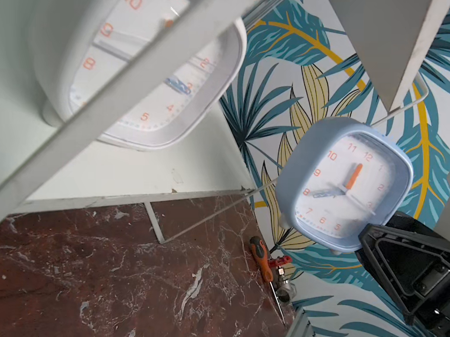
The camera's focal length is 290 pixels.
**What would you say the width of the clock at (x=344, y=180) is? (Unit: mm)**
Somewhere near 94 mm.

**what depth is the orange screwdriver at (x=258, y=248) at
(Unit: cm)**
I'd estimate 65.9 cm.

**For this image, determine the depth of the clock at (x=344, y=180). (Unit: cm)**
Its depth is about 23.1 cm.

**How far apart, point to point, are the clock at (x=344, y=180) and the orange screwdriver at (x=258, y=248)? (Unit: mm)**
Around 444 mm, point to point.

